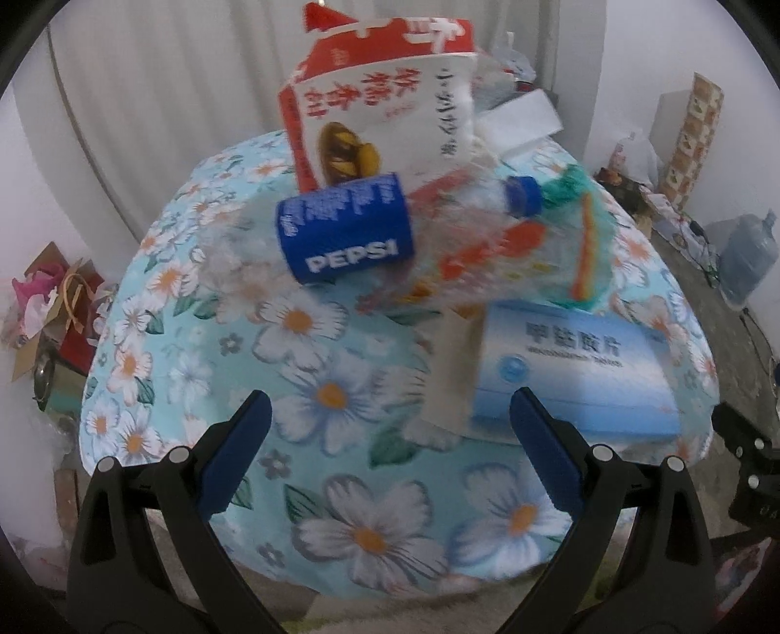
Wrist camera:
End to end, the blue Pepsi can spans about 8.0 cm.
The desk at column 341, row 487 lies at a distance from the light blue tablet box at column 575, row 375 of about 13.3 cm.
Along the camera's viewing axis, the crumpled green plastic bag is 13.4 cm out.
